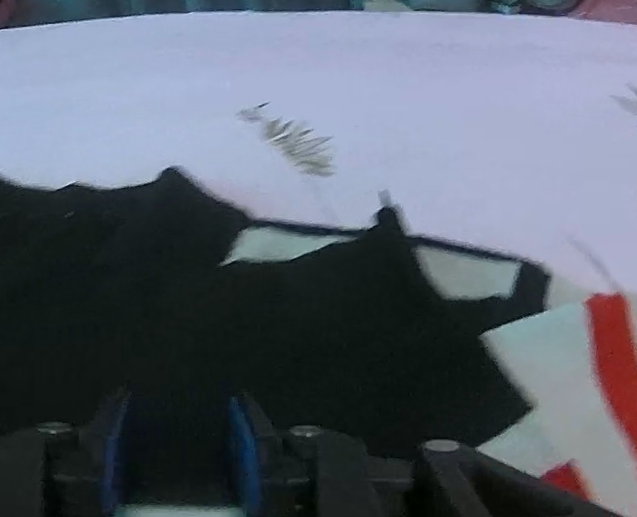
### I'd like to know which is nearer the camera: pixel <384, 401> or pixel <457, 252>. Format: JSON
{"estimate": "pixel <384, 401>"}

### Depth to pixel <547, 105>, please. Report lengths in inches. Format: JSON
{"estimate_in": 12.3}

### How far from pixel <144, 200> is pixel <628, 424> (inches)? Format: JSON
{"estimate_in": 7.9}

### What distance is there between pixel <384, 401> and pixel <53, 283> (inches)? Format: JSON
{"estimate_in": 5.1}

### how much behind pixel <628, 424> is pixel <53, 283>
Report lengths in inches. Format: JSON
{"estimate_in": 1.7}

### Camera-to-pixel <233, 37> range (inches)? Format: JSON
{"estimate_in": 14.1}

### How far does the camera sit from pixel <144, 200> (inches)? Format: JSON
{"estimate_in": 9.8}

